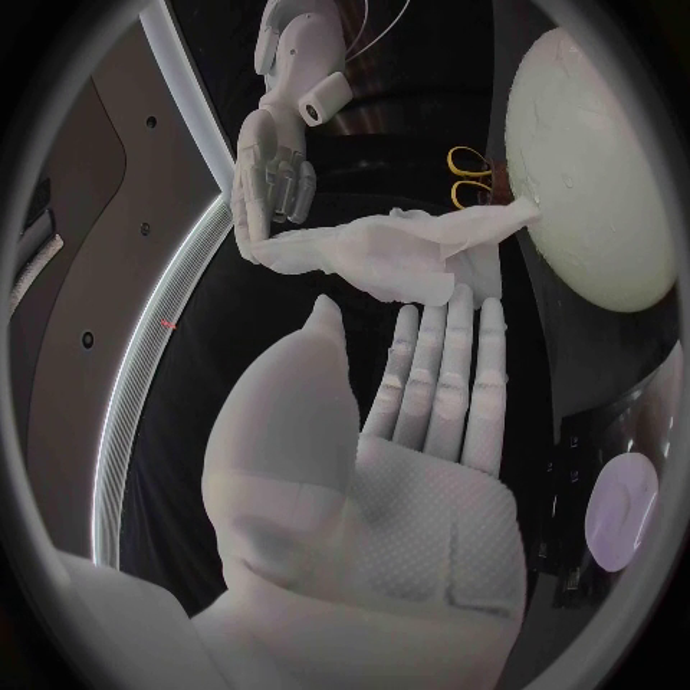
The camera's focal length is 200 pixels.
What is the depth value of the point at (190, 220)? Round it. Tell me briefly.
I'd say 0.91 m.

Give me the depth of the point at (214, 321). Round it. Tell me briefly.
Around 0.84 m.

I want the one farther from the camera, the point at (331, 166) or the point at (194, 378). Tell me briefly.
The point at (331, 166) is the more distant one.

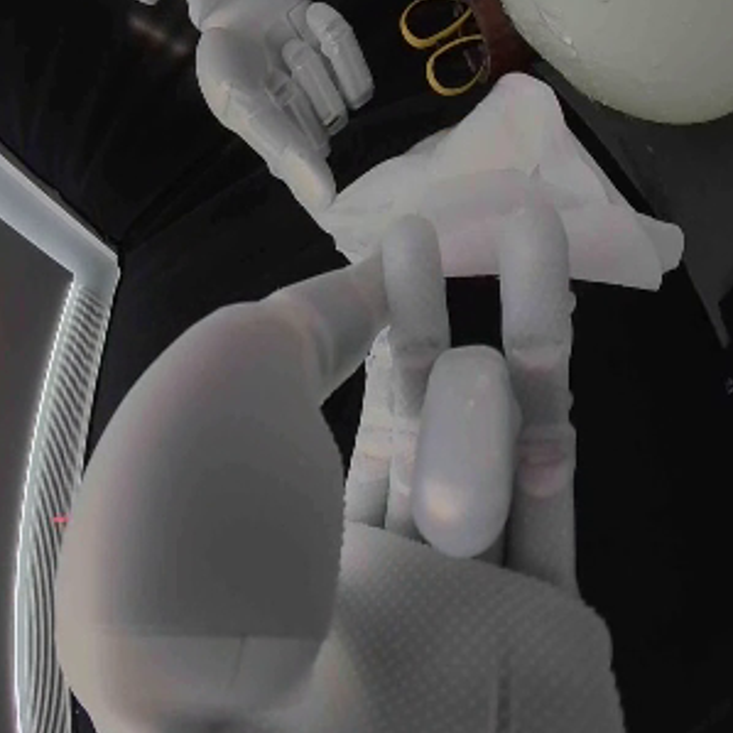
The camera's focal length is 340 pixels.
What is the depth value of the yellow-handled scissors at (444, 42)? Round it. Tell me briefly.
I'd say 0.27 m.

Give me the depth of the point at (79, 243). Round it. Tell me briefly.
Around 1.06 m.

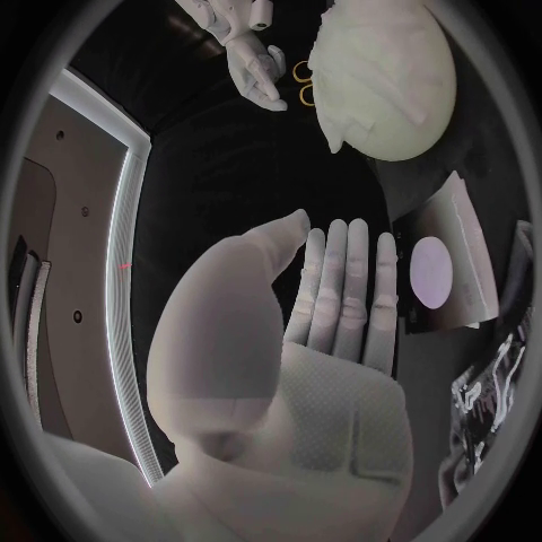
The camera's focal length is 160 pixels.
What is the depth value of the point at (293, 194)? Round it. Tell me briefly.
I'd say 0.64 m.

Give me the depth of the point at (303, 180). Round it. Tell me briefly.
Around 0.63 m.

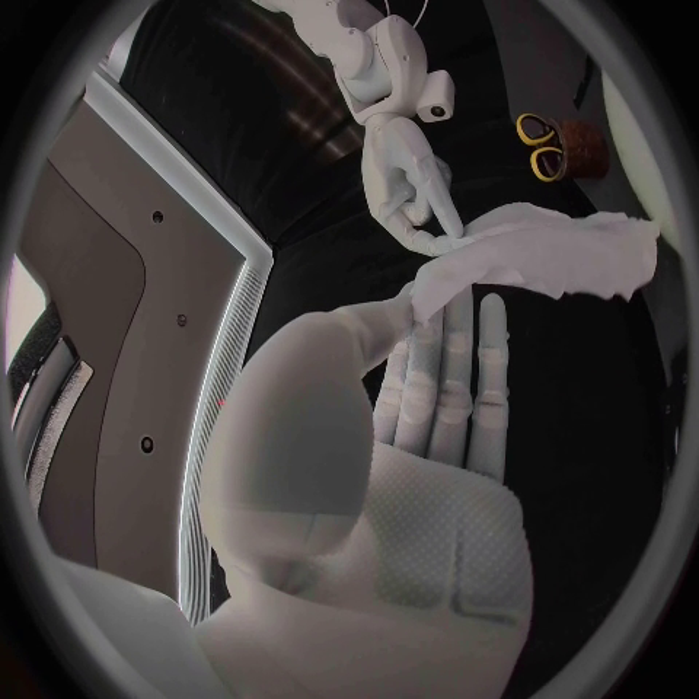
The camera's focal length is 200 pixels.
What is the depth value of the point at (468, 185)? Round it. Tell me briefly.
I'd say 0.66 m.

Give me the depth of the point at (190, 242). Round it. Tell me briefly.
Around 0.87 m.

